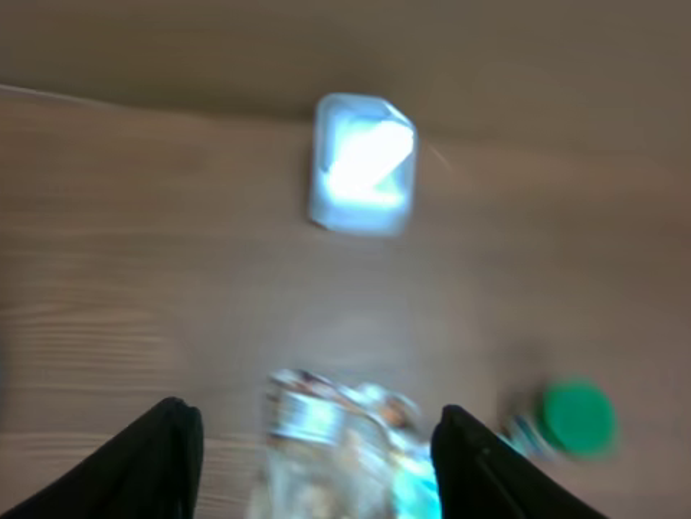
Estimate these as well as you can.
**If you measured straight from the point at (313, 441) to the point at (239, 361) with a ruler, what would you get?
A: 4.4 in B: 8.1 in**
A

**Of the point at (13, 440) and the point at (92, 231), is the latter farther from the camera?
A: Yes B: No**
A

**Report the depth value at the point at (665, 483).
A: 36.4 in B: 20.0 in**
B

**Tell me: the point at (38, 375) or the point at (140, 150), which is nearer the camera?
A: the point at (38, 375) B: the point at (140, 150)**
A

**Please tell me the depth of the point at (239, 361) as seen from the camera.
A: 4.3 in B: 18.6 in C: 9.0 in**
B

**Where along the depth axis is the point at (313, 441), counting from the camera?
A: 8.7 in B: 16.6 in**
B

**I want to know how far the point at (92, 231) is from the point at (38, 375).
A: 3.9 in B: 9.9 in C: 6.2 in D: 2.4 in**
C

